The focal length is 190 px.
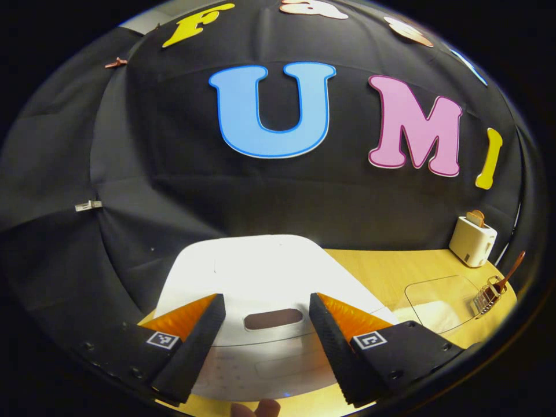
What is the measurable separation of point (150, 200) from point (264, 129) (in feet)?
1.506

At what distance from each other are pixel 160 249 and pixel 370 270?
73.9 centimetres

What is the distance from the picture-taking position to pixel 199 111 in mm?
404

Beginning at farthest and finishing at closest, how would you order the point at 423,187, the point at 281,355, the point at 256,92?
1. the point at 423,187
2. the point at 256,92
3. the point at 281,355

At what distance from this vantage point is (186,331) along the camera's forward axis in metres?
0.074

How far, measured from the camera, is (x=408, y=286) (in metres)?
0.398

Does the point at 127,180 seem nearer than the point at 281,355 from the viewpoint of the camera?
No

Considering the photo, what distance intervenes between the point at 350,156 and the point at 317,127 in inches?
4.51

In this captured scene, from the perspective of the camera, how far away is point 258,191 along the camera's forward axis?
51.4cm

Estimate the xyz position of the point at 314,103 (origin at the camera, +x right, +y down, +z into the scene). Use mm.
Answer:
(90, -285, 376)

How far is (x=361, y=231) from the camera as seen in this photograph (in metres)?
0.556

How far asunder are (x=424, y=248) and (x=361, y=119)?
0.614 meters

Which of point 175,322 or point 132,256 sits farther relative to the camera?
point 132,256

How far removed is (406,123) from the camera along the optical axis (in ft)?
1.151

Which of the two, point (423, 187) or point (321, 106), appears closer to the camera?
point (321, 106)

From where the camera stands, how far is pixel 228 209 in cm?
55.9

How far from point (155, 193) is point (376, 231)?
0.757 meters

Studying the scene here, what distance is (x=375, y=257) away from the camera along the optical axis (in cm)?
57.2

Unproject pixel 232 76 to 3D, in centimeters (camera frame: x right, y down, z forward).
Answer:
(-10.9, -38.8, 35.2)

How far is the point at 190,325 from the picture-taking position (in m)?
0.083

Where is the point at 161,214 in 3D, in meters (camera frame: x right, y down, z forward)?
(-0.405, 0.021, 0.559)

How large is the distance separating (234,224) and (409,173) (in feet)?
1.859

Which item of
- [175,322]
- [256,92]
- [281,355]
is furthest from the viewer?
[256,92]
